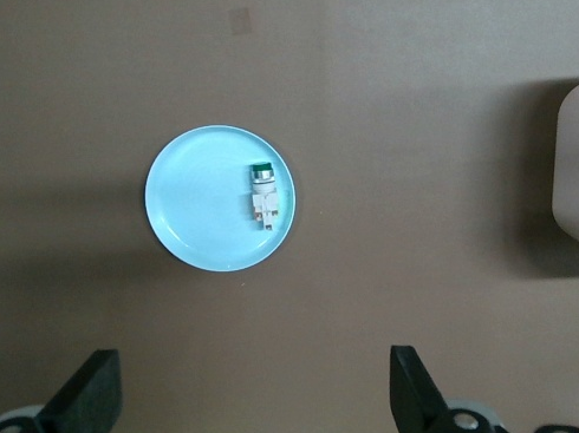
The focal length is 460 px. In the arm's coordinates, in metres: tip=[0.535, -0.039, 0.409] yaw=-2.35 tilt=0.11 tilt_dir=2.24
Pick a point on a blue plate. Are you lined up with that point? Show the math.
Blue plate: pixel (200, 209)
Spot straight below the gripper: (282, 170)
Offset right in the picture ≈ -0.106 m
Offset up in the picture ≈ -0.050 m
Picture right, in the arm's axes = (cos(yaw), sin(yaw)) = (cos(-2.35), sin(-2.35)) = (-0.703, -0.711)
Picture up, in the arm's axes = (-sin(yaw), cos(yaw)) = (0.711, -0.703)
Move = offset right × picture right + offset up × picture up = -0.106 × (-0.703, -0.711) + (-0.050) × (0.711, -0.703) = (0.039, 0.111) m
Goal = tip + move = (0.535, -0.039) + (0.039, 0.111) = (0.574, 0.072) m
Length of the move = √(0.039² + 0.111²) = 0.118 m
Lined up (within 0.02 m)? 0.118 ≥ 0.02, so no
